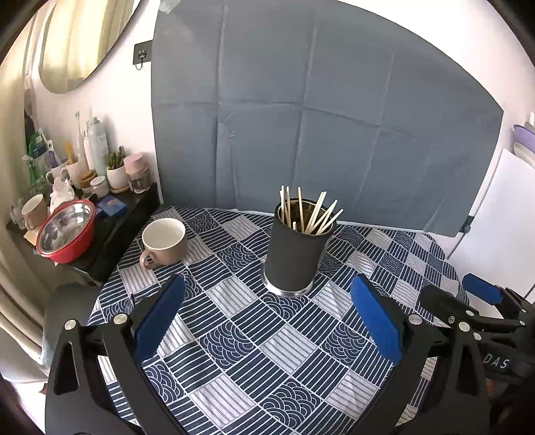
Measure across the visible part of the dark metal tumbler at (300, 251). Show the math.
True size ≈ 9.3 cm
Edges: (269, 239), (319, 259)
Size in the image = √((319 − 269)² + (259 − 239)²) = 54 px
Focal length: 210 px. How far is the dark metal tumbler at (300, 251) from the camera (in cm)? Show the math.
Distance from the camera = focal length × true size / size in the image = 210 × 9.3 / 54 = 36.2 cm
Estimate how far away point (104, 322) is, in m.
0.266
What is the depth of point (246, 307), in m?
0.366
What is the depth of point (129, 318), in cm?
6.5
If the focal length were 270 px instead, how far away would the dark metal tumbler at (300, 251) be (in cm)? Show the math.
Distance from the camera = focal length × true size / size in the image = 270 × 9.3 / 54 = 46.5 cm
